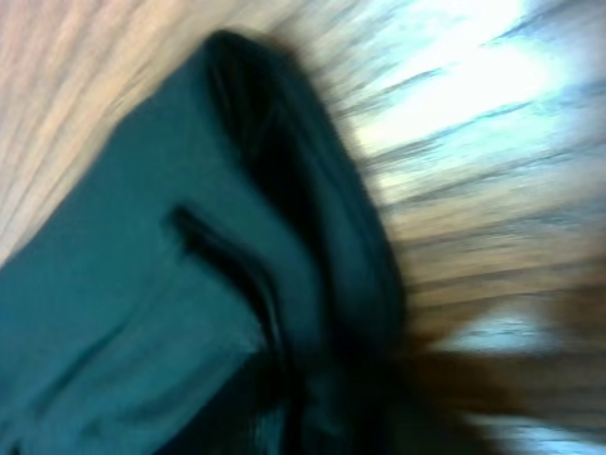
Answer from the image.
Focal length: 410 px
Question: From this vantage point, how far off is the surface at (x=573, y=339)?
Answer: About 6.8 cm.

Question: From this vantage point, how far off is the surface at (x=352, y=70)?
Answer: About 7.3 cm.

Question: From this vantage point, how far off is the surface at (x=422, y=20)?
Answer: About 6.3 cm.

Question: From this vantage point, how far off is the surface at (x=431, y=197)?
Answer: About 7.4 cm.

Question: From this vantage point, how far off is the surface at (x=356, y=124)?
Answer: About 7.6 cm.

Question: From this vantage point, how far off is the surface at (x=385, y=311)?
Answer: About 8.6 cm.

